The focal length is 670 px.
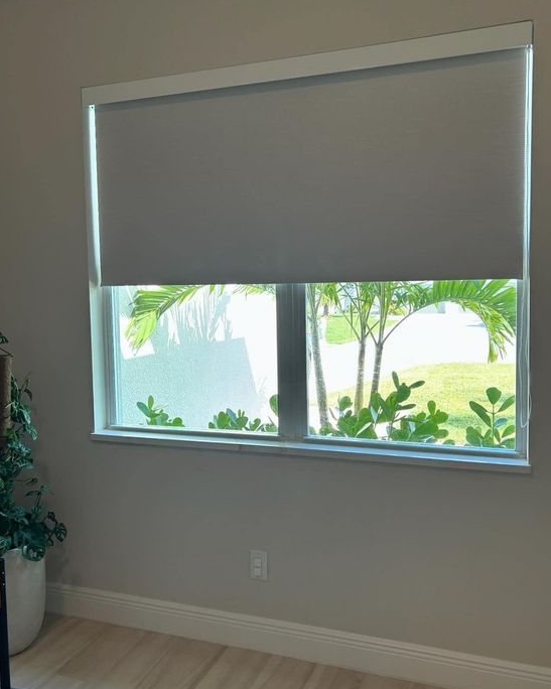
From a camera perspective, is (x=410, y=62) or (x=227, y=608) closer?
(x=410, y=62)

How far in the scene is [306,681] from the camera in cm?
244

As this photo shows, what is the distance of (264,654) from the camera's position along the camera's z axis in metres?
2.63

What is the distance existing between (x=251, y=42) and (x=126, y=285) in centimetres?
108

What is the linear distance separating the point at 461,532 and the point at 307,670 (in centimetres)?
79

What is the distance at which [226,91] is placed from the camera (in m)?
2.52

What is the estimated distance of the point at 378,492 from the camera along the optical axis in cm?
245

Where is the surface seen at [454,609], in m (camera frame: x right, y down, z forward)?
(0.64, 0.95, 2.38)

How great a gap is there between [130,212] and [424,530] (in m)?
1.69

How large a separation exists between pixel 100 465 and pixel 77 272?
84 centimetres

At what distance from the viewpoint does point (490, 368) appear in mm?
2352

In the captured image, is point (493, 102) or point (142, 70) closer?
point (493, 102)

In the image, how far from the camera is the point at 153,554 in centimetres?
284

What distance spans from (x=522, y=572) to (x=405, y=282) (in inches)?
42.8

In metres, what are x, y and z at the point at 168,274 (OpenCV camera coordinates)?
(-0.43, -0.28, 2.70)

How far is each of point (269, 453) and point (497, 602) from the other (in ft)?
3.18

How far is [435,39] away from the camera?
7.24ft

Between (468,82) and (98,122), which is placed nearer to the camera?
(468,82)

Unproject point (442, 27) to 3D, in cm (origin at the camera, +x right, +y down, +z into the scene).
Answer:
(56, -106, 220)

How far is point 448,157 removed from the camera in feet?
7.37

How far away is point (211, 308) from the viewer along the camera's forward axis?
2729 millimetres
